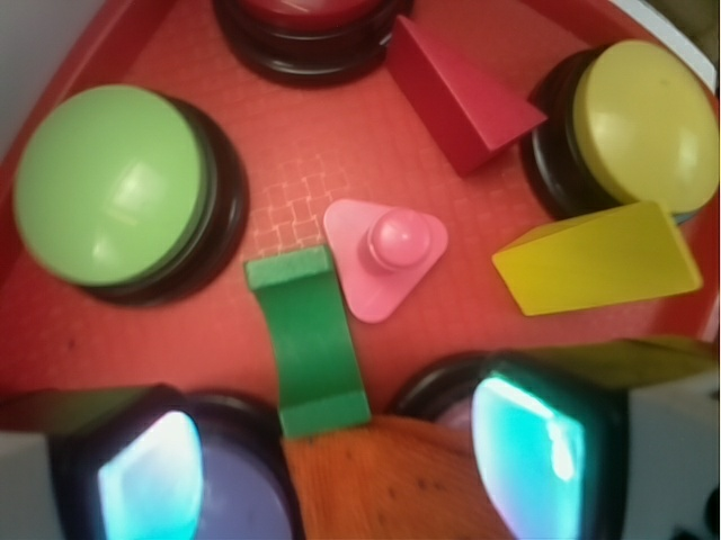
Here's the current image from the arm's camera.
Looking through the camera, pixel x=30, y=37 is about 12.8 centimetres away.
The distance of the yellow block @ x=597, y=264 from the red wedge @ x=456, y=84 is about 7.9 centimetres.
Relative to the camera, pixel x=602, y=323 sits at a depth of 15.7 centimetres.
